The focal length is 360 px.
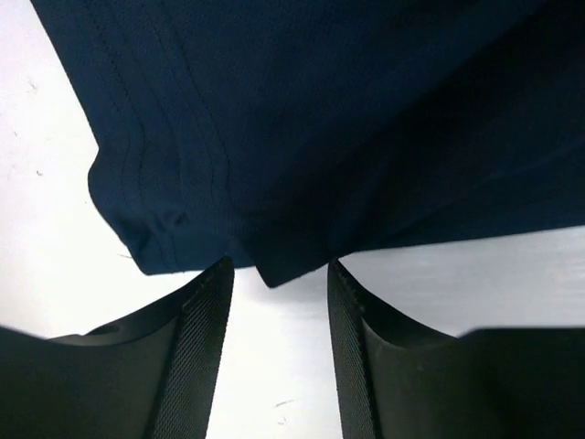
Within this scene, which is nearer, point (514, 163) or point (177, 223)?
point (514, 163)

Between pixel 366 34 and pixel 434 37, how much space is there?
0.069ft

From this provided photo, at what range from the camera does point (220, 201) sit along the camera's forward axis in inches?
5.97

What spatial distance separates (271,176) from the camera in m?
0.142

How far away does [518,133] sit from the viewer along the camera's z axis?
0.379 ft

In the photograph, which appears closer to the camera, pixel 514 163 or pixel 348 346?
pixel 348 346

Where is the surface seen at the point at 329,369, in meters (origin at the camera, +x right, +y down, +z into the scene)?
(0.020, 0.079, 0.193)

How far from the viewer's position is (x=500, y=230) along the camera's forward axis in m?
0.132

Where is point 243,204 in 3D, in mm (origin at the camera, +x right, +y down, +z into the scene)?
(-20, -8, 149)

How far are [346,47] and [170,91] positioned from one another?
7.0 cm

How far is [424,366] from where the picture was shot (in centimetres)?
4.5

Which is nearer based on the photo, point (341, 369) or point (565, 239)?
point (341, 369)

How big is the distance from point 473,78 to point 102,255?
0.191 meters

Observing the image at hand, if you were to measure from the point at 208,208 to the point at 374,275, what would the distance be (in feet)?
0.256

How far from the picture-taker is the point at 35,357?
1.61 inches

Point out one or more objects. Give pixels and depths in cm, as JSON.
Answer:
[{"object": "shorts", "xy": [320, 120], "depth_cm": 12.9}]

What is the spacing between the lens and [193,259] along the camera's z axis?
0.568 ft

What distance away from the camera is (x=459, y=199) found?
130mm
